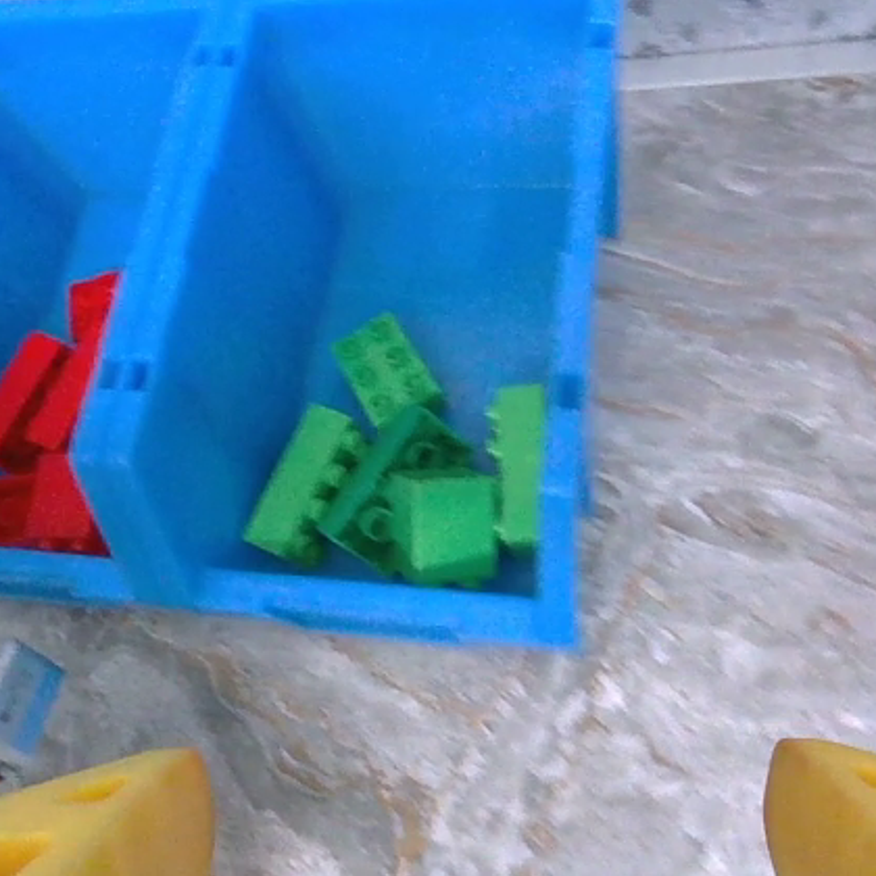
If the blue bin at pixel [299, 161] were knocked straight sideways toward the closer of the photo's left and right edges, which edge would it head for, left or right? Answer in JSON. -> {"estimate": "left"}
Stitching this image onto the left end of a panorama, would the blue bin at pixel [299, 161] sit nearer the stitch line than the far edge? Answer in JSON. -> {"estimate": "no"}
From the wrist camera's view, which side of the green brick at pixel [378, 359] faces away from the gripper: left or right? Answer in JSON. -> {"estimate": "left"}
